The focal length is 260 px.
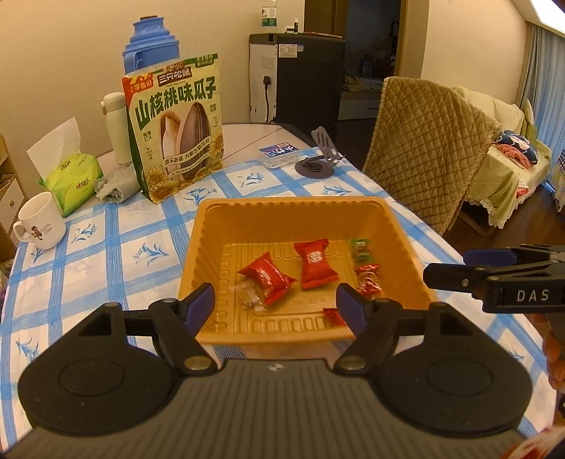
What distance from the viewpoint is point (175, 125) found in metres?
0.42

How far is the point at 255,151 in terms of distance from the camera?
24.70 inches

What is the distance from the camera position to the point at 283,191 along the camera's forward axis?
1.633 feet

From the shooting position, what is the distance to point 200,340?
20.7 centimetres

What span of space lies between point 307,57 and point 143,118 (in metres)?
0.71

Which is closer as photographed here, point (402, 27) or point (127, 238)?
point (127, 238)

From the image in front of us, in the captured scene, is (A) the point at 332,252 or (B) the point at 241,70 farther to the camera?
(B) the point at 241,70

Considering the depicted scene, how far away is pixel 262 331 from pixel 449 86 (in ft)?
7.30

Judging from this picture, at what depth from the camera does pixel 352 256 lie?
0.37 metres

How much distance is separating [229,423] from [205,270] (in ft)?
0.88

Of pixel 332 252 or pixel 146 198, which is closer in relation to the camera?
pixel 332 252

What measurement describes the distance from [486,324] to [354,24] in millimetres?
4028

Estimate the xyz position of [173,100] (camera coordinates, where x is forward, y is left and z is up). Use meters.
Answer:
(0.389, 0.174, 0.208)

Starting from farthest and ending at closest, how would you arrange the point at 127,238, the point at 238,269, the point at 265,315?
1. the point at 127,238
2. the point at 238,269
3. the point at 265,315

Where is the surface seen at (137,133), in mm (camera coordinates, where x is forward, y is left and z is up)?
(357, 218, 141)

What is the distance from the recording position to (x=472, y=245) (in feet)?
4.68

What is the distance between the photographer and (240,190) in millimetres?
497

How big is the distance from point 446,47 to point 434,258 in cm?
195.1

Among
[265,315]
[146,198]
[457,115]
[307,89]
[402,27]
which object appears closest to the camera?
[265,315]

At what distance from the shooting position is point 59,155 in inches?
15.84

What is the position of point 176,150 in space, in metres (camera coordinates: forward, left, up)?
(0.441, 0.180, 0.131)

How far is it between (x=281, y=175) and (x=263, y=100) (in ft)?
1.94

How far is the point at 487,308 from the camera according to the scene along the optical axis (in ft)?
0.38
